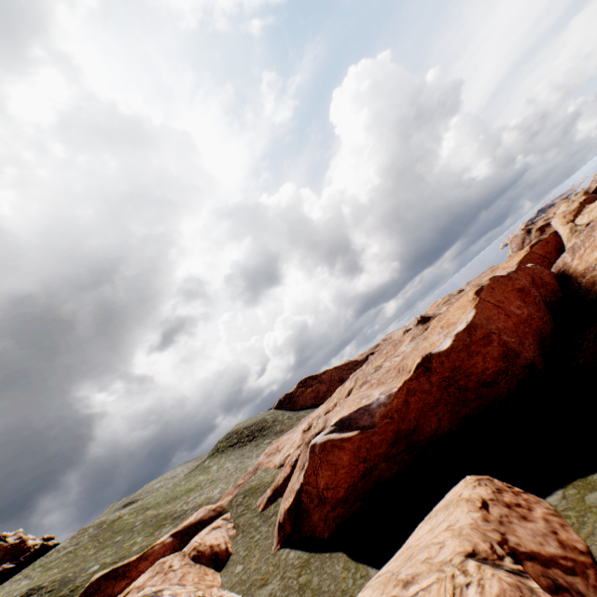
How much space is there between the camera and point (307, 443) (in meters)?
25.6

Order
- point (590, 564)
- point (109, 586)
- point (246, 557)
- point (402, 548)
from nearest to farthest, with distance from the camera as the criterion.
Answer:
1. point (590, 564)
2. point (402, 548)
3. point (246, 557)
4. point (109, 586)

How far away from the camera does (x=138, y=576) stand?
25312mm

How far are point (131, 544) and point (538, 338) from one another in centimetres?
4944

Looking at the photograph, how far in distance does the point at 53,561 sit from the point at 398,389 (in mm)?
52608

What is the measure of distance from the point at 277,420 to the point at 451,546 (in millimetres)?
52550

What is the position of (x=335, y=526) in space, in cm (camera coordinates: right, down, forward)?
(254, 1571, 2056)

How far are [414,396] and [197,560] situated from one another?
834 inches

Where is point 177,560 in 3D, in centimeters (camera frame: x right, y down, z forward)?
(-923, 1998, 2280)

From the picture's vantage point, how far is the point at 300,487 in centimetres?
2250

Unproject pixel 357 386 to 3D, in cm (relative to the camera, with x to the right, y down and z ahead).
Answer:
(648, 964, 3266)

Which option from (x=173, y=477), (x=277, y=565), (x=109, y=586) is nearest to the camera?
(x=277, y=565)

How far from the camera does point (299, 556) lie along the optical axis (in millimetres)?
19734

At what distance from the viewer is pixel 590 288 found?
31297 millimetres

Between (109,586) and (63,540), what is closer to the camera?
(109,586)

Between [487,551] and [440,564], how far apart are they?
1.75 m

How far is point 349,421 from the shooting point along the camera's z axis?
75.9 feet

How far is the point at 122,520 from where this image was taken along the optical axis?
4528cm

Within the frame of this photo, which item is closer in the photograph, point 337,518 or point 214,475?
point 337,518

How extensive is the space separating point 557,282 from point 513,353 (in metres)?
19.6

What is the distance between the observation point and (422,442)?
23516 mm

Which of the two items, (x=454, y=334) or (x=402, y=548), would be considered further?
(x=454, y=334)

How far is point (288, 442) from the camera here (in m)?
42.5
